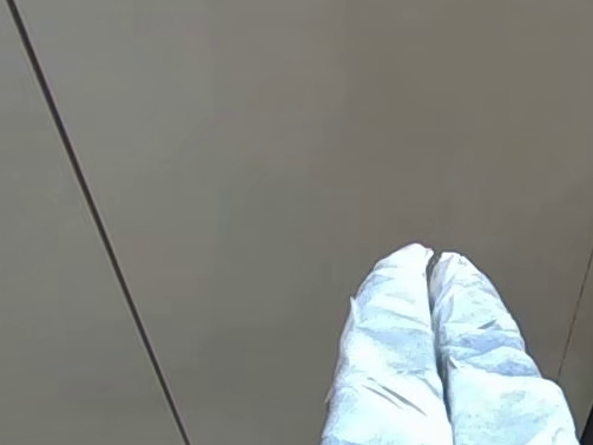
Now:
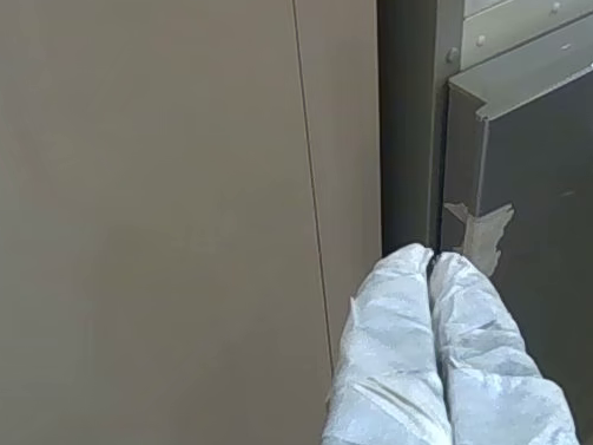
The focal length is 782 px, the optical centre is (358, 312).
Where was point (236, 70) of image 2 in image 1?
out of view
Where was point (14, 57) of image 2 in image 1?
out of view
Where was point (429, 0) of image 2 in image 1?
out of view
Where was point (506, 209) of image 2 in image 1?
out of view
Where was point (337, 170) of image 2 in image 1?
out of view
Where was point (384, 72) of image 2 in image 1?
out of view
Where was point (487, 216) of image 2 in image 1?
out of view
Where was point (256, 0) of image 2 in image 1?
out of view
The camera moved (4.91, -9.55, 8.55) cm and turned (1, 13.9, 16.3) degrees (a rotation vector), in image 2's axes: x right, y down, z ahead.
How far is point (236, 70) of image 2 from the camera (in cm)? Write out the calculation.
Same point in image 1: out of view, so can't triangulate
Estimated depth ~ 49.8 cm
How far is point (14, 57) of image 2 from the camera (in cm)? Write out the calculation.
Same point in image 1: out of view, so can't triangulate
Estimated depth ~ 40.4 cm
